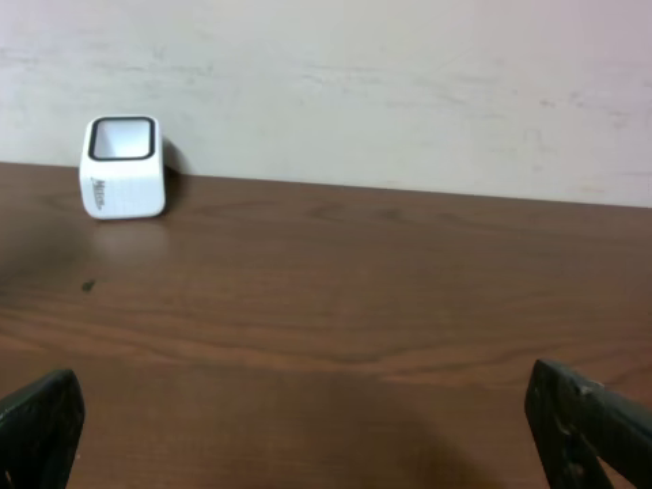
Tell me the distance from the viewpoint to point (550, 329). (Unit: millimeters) 383 mm
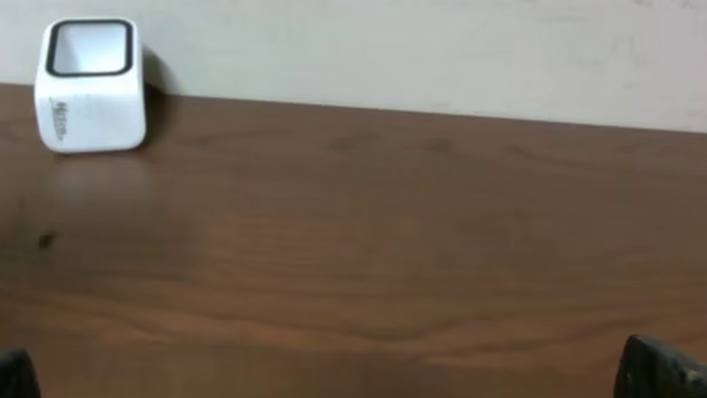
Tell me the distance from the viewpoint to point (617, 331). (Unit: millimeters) 354 mm
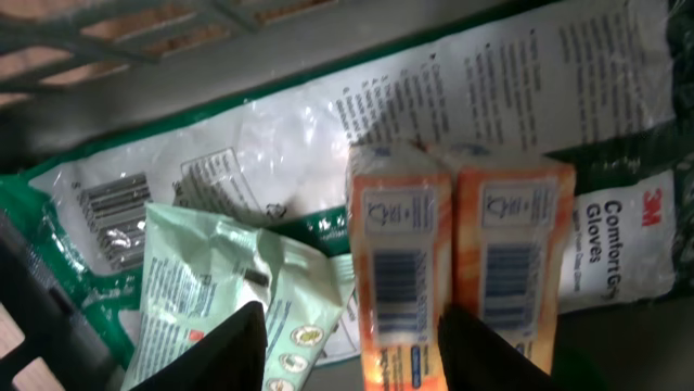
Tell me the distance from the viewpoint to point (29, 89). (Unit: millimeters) 112 mm
